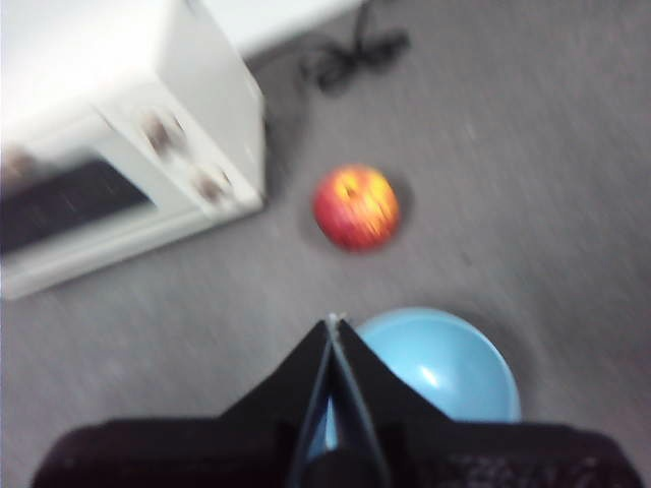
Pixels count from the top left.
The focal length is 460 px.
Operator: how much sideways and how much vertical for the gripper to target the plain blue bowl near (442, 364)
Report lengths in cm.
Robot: The offset is 7.9 centimeters right and 12.9 centimeters down.
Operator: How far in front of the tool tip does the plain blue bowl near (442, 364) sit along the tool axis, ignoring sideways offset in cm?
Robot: The plain blue bowl near (442, 364) is 16.1 centimeters ahead.
